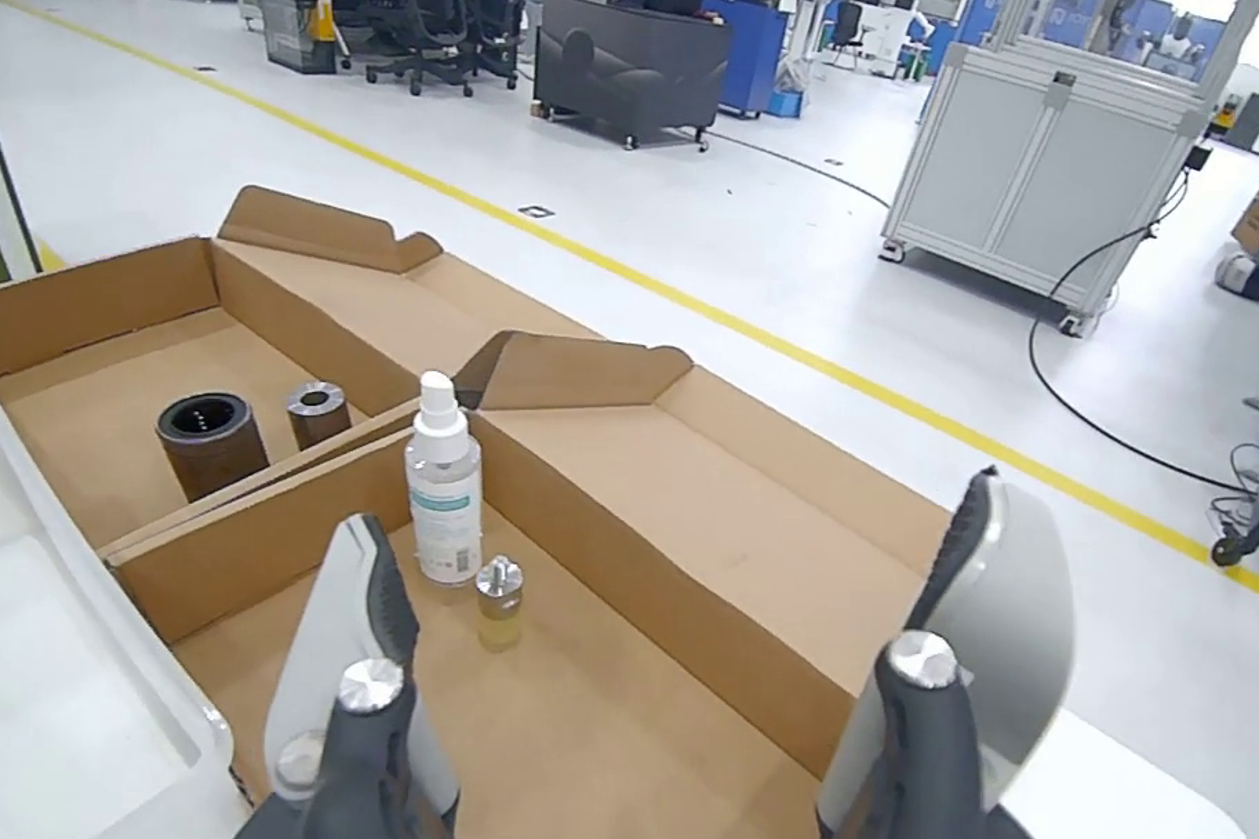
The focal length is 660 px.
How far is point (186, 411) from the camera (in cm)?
39.4
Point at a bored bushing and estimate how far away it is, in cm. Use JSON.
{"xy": [207, 433], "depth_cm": 37.7}
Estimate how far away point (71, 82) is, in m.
2.89
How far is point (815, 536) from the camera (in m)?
0.48
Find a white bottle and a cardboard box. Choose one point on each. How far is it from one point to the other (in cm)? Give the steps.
White bottle: at (440, 453), depth ≈ 34.4 cm
Cardboard box: at (716, 570), depth ≈ 37.3 cm
Difference in the image plane ≈ 15.9 cm
Depth difference = 37.3 - 34.4 = 2.9 cm
Total distance = √(difference in the image plane² + depth difference²) = √(15.9² + 2.9²) = 16.2 cm
